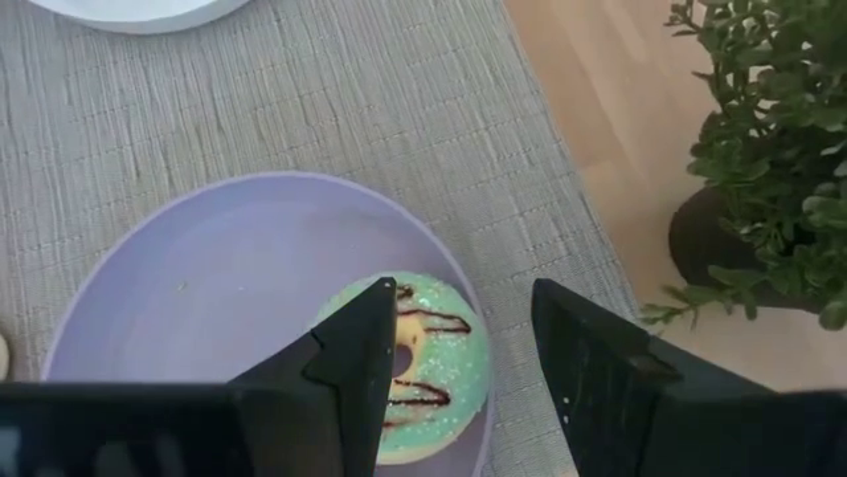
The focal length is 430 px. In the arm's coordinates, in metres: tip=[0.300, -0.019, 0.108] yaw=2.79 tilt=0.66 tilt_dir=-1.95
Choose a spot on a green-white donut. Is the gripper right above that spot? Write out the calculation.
Green-white donut: at (428, 363)
Going straight down, the gripper lands at: (442, 338)
Error right in the picture ≈ -0.006 m
Error up in the picture ≈ -0.011 m
Picture right, in the arm's axes = (cos(yaw), sin(yaw)) = (cos(2.79), sin(2.79)) = (-0.939, 0.344)
Picture up, in the arm's axes = (-sin(yaw), cos(yaw)) = (-0.344, -0.939)
Move = error right * picture right + error up * picture up = -0.006 * (-0.939, 0.344) + (-0.011) * (-0.344, -0.939) = (0.009, 0.008) m
New position = tip + move = (0.300, -0.019) + (0.009, 0.008) = (0.309, -0.011) m
Distance to move = sqrt(0.009^2 + 0.008^2) = 0.012 m
Lined up (within 0.02 m)? 0.012 < 0.02, so yes
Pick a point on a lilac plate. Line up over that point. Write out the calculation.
Lilac plate: at (197, 292)
Going straight down, the gripper lands at: (442, 338)
Error right in the picture ≈ -0.122 m
Error up in the picture ≈ 0.025 m
Picture right, in the arm's axes = (cos(yaw), sin(yaw)) = (cos(2.79), sin(2.79)) = (-0.939, 0.344)
Picture up, in the arm's axes = (-sin(yaw), cos(yaw)) = (-0.344, -0.939)
Move = error right * picture right + error up * picture up = -0.122 * (-0.939, 0.344) + 0.025 * (-0.344, -0.939) = (0.106, -0.065) m
New position = tip + move = (0.300, -0.019) + (0.106, -0.065) = (0.406, -0.084) m
Distance to move = sqrt(0.106^2 + (-0.065)^2) = 0.124 m
Lined up already (within 0.02 m)? 0.124 >= 0.02, so no
